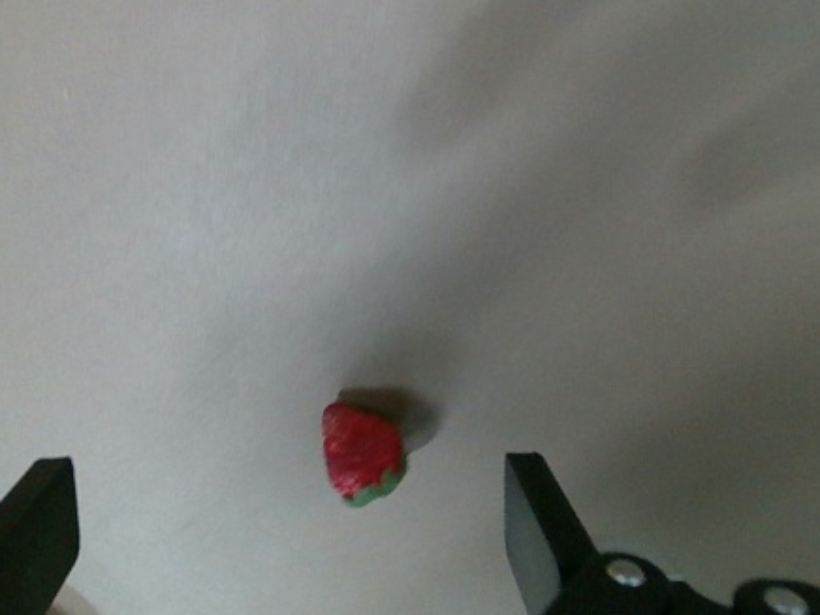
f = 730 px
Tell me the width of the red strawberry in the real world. About 2.8 centimetres across.
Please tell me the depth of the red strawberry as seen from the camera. I'd say 26.4 centimetres.
